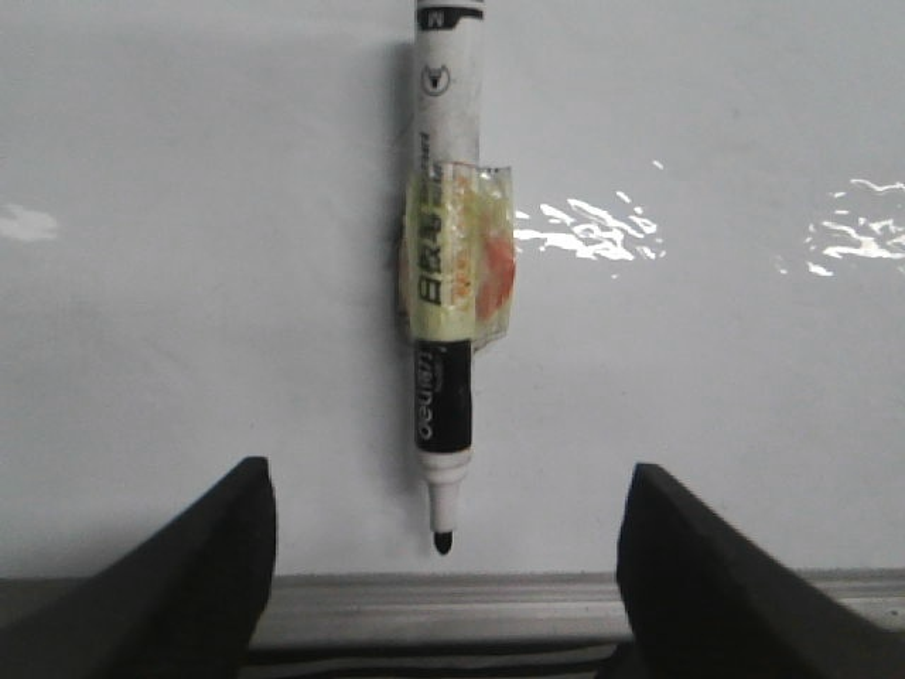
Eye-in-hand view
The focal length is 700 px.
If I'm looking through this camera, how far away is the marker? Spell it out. fifteen centimetres
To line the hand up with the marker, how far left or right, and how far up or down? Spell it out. zero centimetres to the left, eight centimetres up
